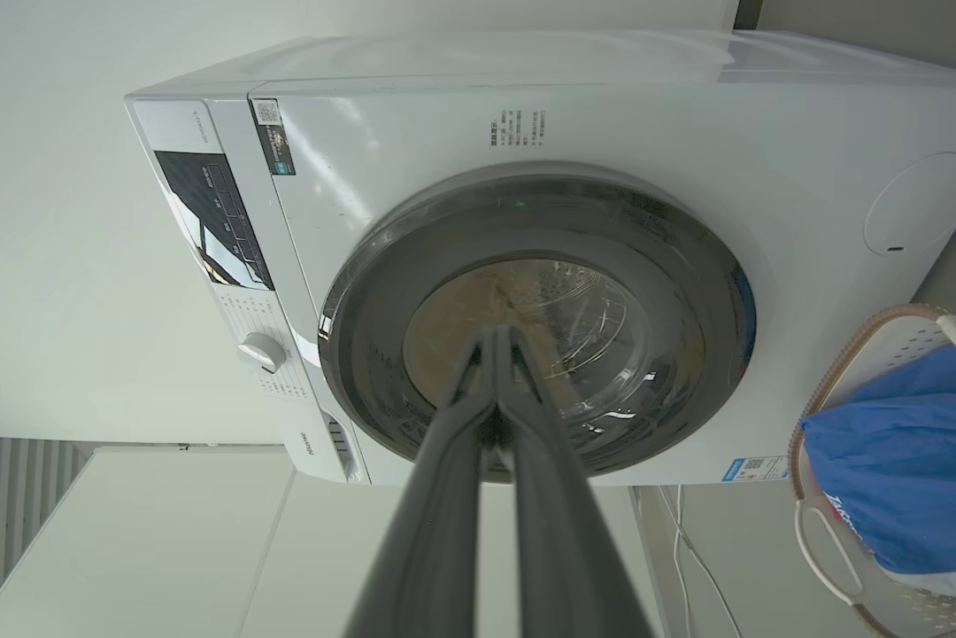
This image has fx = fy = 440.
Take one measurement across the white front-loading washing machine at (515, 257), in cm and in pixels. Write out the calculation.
Real span ≈ 81.3 cm
Opposite edges: (196, 257), (936, 257)
Span in pixels = 936 - 196 = 740 px
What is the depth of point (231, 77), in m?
0.411
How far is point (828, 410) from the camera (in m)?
0.471
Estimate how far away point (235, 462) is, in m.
1.504
